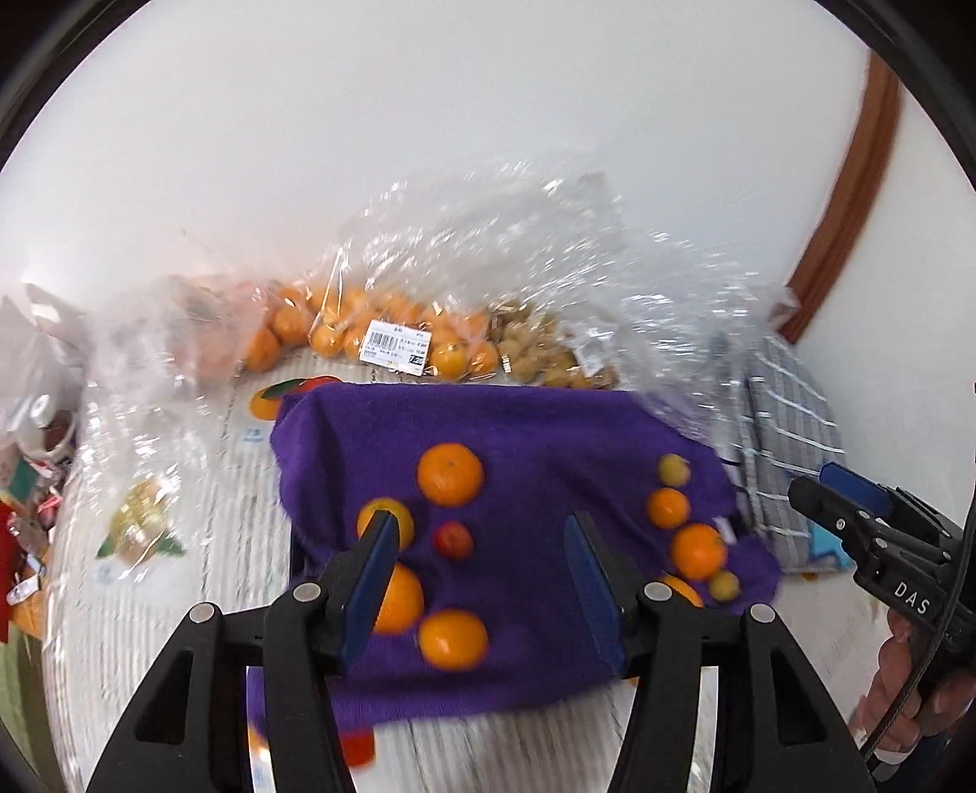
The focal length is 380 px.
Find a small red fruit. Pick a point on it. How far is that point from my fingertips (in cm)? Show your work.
Where the fingertips would meet: at (482, 521), depth ≈ 13.1 cm
Small red fruit: at (452, 540), depth ≈ 21.8 cm
Ahead = object depth - fingertip depth = 21.8 - 13.1 = 8.7 cm
Right of the fingertips ≈ -1.8 cm
Down from the fingertips ≈ 3.6 cm
Total distance = sqrt(ahead^2 + right^2 + down^2) = sqrt(8.7^2 + (-1.8)^2 + 3.6^2) = 9.6 cm
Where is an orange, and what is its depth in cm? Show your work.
Position in the image: (449, 472)
Opposite edges: (417, 474), (483, 474)
Span in the image = 483 - 417 = 66 px
Physical span ≈ 4.3 cm
Distance = focal length * physical span / span in the image = 380 * 4.3 / 66 = 24.8 cm
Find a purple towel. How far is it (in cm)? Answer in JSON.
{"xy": [554, 452], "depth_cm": 29.4}
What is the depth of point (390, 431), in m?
0.263
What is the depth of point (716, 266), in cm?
23.3
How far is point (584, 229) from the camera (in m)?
0.312
